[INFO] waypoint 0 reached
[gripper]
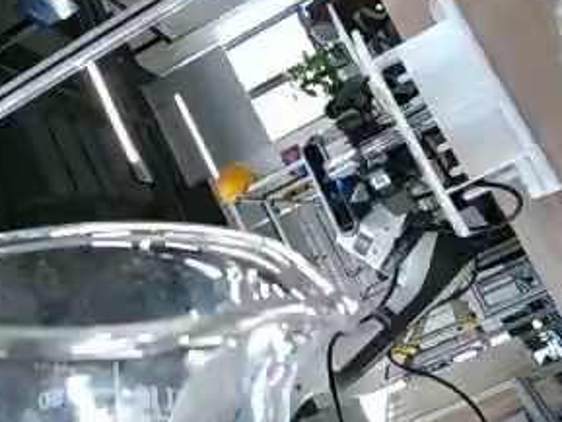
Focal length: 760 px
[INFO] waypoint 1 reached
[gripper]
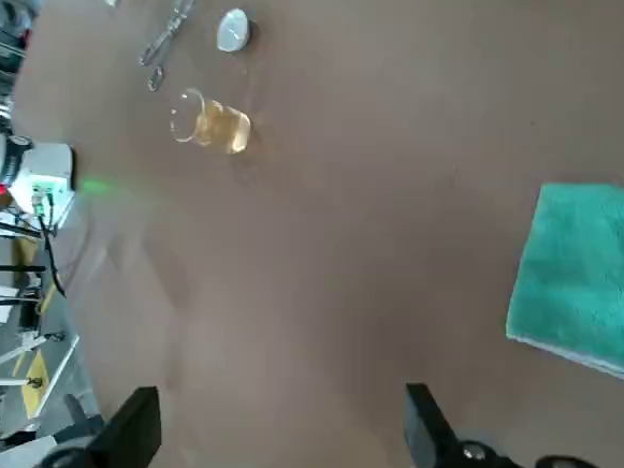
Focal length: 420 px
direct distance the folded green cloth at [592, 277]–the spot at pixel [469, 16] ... 12 inches.
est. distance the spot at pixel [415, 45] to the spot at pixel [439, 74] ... 2 inches.
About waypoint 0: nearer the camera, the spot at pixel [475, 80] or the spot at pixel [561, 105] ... The spot at pixel [561, 105].
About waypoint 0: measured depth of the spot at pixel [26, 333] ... 4 inches.
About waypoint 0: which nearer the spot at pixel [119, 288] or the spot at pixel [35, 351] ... The spot at pixel [35, 351].
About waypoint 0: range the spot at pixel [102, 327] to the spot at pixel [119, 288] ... 2 inches.
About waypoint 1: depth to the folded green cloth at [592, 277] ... 14 inches.
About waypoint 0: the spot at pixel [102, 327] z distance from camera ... 4 inches.
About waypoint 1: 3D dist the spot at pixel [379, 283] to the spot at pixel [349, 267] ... 2 inches.
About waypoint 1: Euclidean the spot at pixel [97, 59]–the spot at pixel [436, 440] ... 47 inches.
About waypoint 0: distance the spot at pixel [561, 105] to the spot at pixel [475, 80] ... 7 inches.
